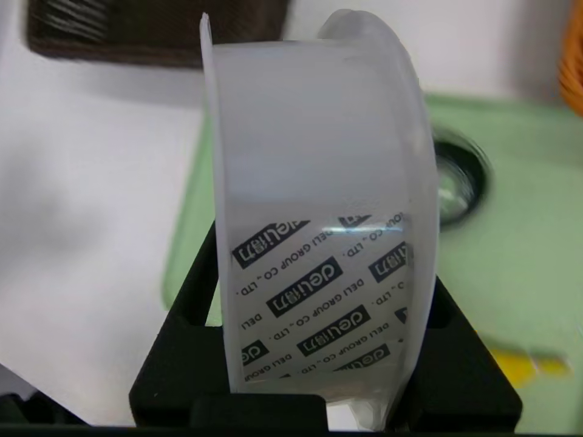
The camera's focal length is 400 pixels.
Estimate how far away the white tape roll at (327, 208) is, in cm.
6.7
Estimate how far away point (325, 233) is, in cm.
6.6
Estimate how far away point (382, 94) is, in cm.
7.2
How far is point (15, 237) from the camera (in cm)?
55.7
